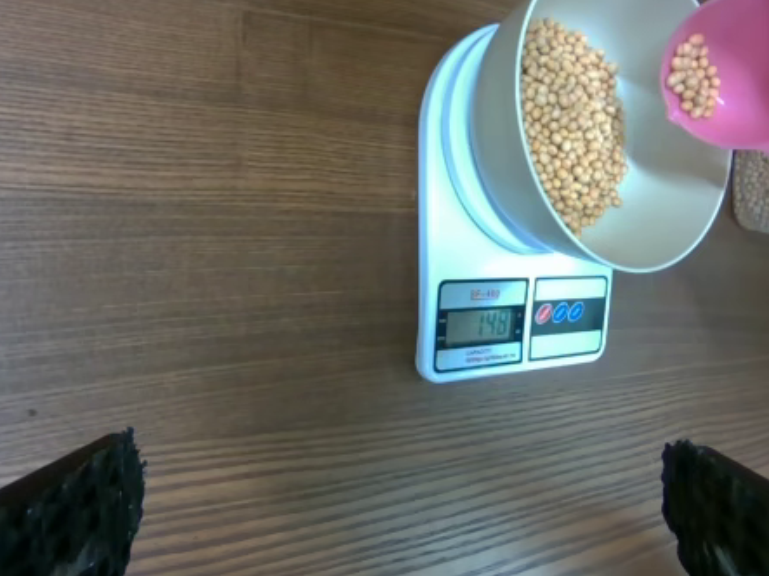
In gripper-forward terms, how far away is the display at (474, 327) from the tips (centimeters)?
21.9 centimeters forward.
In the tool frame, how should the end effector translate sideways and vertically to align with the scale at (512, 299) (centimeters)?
The sideways and vertical offset from the gripper's axis to the scale at (512, 299) is 6.0 centimeters to the right and 9.9 centimeters down.
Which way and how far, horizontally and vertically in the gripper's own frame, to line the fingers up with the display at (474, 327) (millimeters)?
It's 35 millimeters to the right and 108 millimeters down.
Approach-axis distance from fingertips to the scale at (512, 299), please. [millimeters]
236 millimeters more.
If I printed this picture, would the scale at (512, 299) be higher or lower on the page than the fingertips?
The scale at (512, 299) is higher in the picture.
